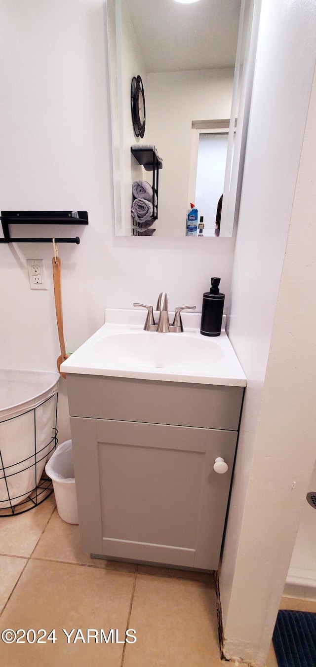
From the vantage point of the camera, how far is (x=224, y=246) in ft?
3.49

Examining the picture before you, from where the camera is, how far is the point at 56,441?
138 cm

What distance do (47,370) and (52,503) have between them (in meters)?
0.61

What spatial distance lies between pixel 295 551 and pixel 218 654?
37 cm

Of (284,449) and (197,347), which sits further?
(197,347)

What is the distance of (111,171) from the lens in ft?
3.37

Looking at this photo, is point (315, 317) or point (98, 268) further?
point (98, 268)

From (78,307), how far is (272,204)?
0.86 metres

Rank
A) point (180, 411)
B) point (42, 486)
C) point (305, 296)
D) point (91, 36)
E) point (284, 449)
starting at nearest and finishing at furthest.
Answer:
point (305, 296)
point (284, 449)
point (180, 411)
point (91, 36)
point (42, 486)

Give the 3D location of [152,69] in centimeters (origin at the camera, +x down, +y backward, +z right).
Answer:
(-90, -96, -2)

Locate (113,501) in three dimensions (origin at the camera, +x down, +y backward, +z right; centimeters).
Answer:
(54, -90, -14)

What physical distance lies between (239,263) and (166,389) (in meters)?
0.50

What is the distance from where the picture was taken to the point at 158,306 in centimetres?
108

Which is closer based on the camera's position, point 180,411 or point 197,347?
point 180,411

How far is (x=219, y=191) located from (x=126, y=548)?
129 centimetres

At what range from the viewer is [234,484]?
2.64 feet

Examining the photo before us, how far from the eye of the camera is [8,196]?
109 centimetres

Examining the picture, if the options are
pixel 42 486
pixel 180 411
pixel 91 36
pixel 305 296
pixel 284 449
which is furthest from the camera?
pixel 42 486

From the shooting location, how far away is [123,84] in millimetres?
963

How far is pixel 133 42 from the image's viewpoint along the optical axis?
94 cm

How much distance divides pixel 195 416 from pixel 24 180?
1051 mm

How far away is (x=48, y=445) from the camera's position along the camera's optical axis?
1.26 meters

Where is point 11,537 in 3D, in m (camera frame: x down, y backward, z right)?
(0.82, -1.13, -0.59)
